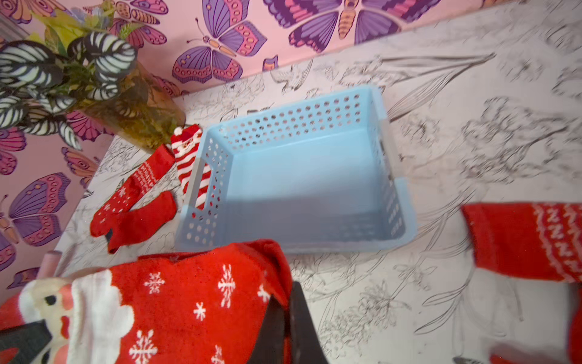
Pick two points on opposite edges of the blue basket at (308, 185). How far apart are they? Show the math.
Actual size ≈ 29.6 cm
Opposite edges: (180, 216), (399, 161)
Apparent size = √((399 - 180)² + (216 - 161)²) = 226 px
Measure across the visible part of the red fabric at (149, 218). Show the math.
Actual size ≈ 14.6 cm
Opposite edges: (107, 237), (176, 206)
Apparent size = √((176 - 107)² + (237 - 206)²) = 76 px
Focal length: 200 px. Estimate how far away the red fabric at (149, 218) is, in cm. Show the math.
Distance from the camera = focal length · actual size / apparent size = 200 · 14.6 / 76 = 38.4 cm
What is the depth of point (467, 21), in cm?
39.3
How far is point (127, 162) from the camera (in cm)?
56.3
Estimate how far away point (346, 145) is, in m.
0.353
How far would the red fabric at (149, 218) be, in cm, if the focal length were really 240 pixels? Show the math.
Distance from the camera = focal length · actual size / apparent size = 240 · 14.6 / 76 = 46.1 cm
